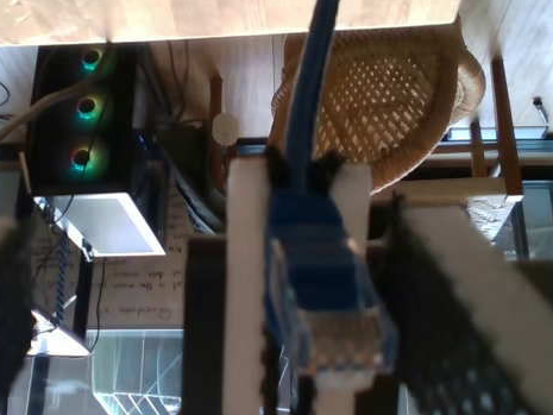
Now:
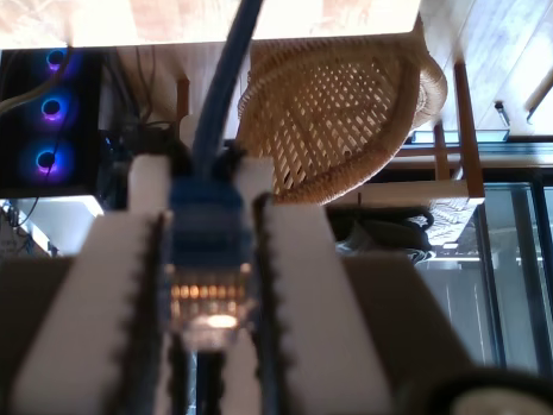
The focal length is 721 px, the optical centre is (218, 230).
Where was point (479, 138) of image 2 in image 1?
[517, 135]
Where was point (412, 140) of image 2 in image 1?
[448, 137]
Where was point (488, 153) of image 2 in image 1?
[526, 151]
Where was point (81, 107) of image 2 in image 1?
[115, 106]
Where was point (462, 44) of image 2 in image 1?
[499, 39]
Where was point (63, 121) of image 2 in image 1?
[98, 120]
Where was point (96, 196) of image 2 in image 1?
[130, 194]
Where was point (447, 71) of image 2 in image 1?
[485, 67]
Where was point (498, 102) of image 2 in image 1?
[537, 99]
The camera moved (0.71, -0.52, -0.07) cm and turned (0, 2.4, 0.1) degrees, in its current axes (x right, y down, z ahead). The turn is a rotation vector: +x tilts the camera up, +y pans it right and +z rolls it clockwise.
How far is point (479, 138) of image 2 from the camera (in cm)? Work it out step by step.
In image 1: (517, 135)
Lens distortion: small
Corrected for the turn = (517, 135) rotated by (0, -2.4, -0.1) degrees = (482, 136)
Parallax in x = 482 - 479 = 3 px, too small to triangulate
Estimated depth ≈ 242.0 cm
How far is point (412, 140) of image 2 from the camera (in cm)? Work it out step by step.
In image 1: (448, 137)
Lens distortion: small
Corrected for the turn = (448, 137) rotated by (0, -2.4, -0.1) degrees = (415, 138)
Parallax in x = 415 - 412 = 3 px, too small to triangulate
Estimated depth ≈ 230.5 cm
